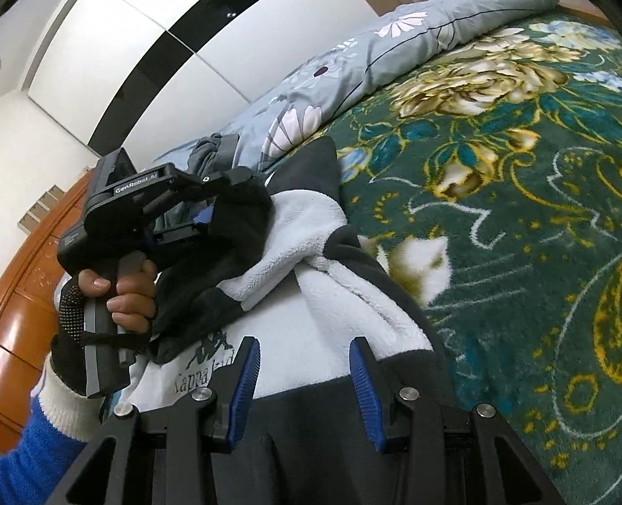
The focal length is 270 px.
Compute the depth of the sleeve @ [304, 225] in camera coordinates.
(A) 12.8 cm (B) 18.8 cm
B
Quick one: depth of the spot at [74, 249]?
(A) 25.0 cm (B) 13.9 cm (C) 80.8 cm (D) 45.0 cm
B
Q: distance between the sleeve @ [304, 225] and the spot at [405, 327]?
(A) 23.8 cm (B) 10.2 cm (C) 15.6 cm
B
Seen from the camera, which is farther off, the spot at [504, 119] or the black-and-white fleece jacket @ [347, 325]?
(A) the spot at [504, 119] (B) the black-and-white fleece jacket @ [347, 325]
A
